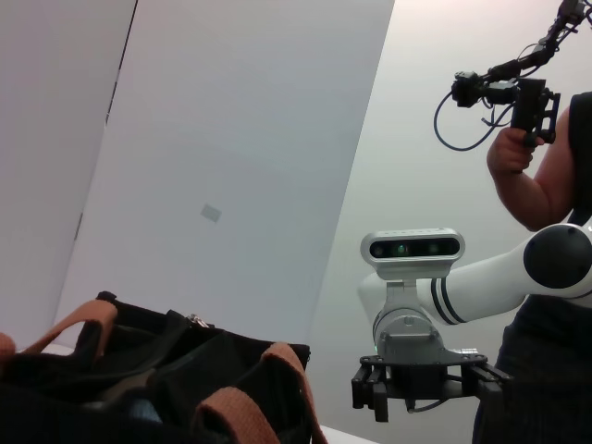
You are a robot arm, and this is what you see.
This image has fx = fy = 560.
[INFO] farther object (the spot at pixel 353,192 | the spot at pixel 71,121): spot at pixel 353,192
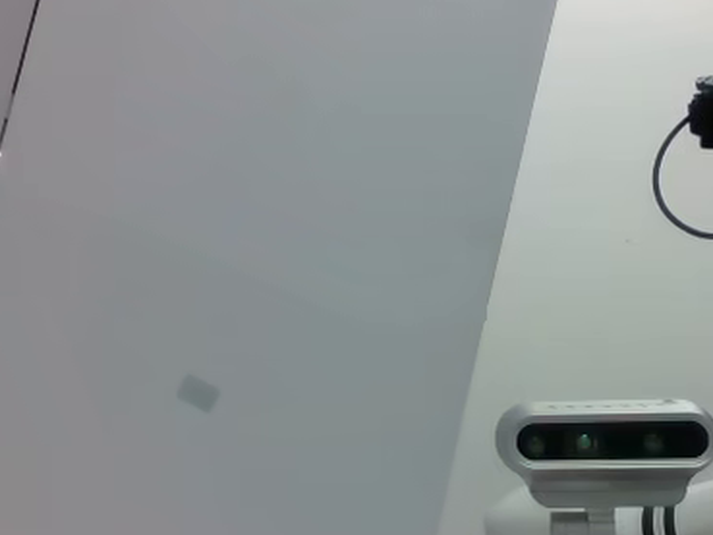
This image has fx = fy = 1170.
[INFO] farther object (the spot at pixel 675,76 | the spot at pixel 76,331): spot at pixel 675,76
